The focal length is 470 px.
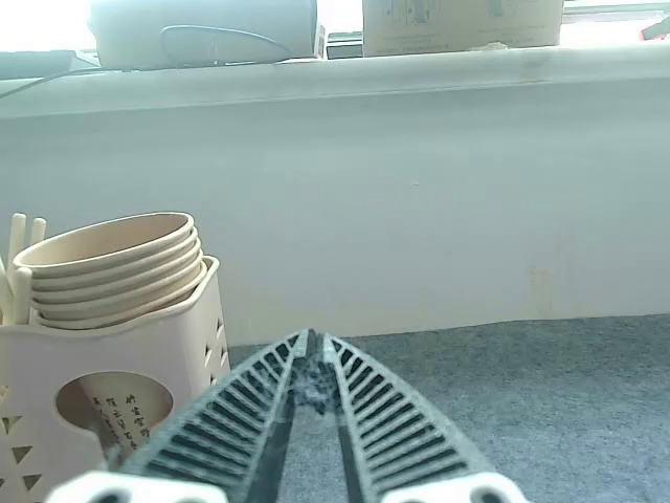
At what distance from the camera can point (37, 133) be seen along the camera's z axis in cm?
42.8

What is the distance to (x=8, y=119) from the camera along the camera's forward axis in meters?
0.423

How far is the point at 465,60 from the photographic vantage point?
397 mm

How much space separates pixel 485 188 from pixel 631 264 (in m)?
0.178

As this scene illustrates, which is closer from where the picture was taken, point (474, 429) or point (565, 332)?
point (474, 429)

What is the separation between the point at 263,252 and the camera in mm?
468

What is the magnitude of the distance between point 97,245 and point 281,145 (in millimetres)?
229

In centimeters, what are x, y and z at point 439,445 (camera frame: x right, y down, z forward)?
(1.7, 3.5, 8.7)

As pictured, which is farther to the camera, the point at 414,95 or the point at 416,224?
the point at 416,224

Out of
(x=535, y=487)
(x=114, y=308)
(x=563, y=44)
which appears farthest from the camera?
(x=563, y=44)

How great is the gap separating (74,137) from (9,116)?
2.00 inches

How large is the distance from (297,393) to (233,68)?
1.137 ft

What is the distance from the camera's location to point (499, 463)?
1.022 feet

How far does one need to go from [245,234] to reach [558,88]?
0.319 meters

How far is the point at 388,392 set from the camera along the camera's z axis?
0.102 m

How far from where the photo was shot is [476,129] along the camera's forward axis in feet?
1.434

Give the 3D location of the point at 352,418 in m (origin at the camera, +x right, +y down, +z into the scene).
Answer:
(0.001, 0.034, 0.096)

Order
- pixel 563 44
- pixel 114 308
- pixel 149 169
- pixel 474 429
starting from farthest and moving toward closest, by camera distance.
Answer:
1. pixel 149 169
2. pixel 563 44
3. pixel 474 429
4. pixel 114 308

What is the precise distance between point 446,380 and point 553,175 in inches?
8.69

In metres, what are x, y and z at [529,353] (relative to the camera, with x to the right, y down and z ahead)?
(0.170, 0.094, 0.441)

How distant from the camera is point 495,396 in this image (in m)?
0.381

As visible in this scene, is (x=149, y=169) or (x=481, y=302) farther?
(x=481, y=302)

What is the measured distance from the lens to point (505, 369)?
418 millimetres
